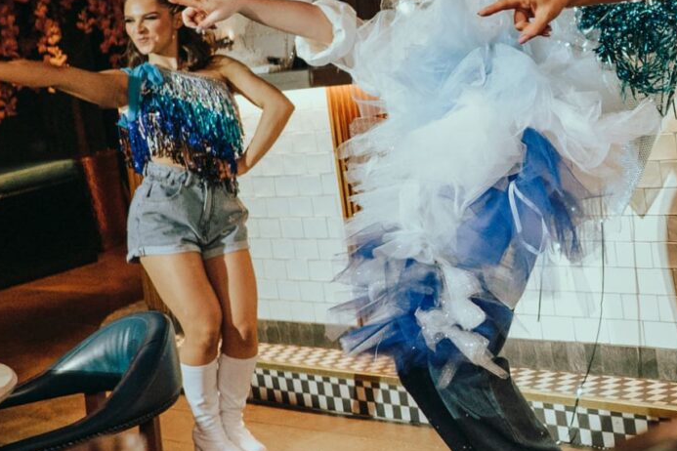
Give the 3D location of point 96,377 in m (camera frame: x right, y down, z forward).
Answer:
(-0.57, 0.36, 3.34)

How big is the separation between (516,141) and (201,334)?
1733mm

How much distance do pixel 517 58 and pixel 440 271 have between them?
1.89 ft

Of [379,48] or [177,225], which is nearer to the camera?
[379,48]

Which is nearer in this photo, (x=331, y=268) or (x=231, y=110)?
(x=231, y=110)

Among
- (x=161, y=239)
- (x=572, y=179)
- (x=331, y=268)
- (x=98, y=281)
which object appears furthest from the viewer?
(x=98, y=281)

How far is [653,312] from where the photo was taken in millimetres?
4339

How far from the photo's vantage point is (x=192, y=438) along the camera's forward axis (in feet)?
16.8

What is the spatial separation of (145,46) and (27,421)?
6.63ft

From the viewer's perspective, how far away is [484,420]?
3.61 metres

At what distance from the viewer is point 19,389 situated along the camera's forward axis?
11.1 feet

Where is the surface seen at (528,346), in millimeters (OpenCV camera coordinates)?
(676, 432, 4777)

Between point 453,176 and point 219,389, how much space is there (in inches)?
71.9

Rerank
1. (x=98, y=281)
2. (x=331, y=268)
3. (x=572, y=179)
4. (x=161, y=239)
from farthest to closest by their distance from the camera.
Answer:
(x=98, y=281) > (x=331, y=268) > (x=161, y=239) > (x=572, y=179)

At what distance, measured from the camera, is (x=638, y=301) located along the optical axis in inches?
172

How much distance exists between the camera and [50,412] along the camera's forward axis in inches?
239

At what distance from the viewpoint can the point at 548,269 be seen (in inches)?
140

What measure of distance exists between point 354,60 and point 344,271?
0.56 meters

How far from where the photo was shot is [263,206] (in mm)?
5945

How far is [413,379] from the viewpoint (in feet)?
11.9

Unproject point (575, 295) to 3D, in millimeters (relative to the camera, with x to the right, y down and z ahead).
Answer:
(813, 243, 4558)

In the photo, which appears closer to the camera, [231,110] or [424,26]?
[424,26]

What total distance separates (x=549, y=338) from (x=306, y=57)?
152cm
